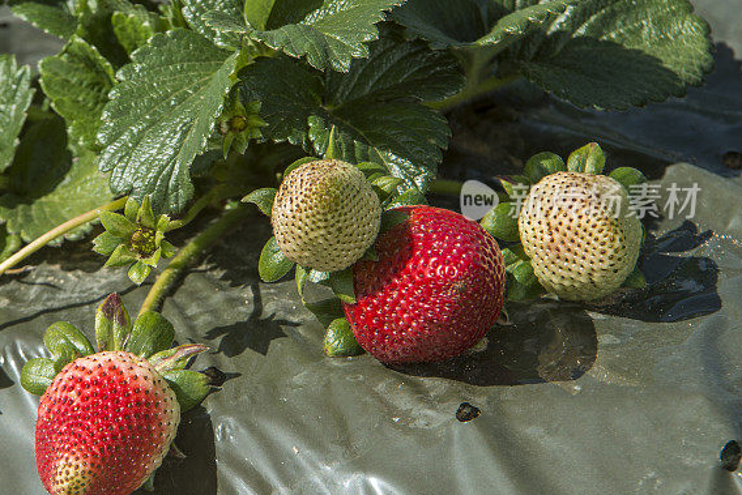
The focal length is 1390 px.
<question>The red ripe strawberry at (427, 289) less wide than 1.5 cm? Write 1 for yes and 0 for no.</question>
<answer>0</answer>
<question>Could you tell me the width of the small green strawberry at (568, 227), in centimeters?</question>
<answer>Approximately 3.2 cm.</answer>
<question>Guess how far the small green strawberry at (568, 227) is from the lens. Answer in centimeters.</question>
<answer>Approximately 29.3 cm.</answer>
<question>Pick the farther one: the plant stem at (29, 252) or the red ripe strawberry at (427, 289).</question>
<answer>The plant stem.</answer>
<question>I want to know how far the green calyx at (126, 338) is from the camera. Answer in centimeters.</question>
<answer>Approximately 30.1 cm.</answer>
